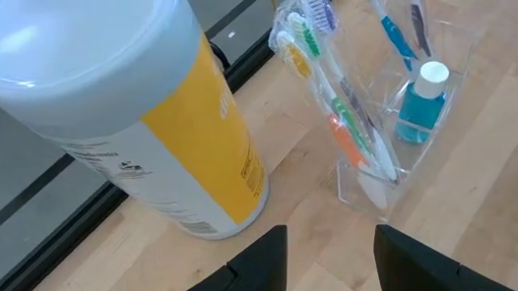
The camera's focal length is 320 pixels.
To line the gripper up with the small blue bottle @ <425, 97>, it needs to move 9.4 cm to the right.
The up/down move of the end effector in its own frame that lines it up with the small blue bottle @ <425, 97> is 3.0 cm up.
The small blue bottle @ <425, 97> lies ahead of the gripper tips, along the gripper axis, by 17.5 cm.
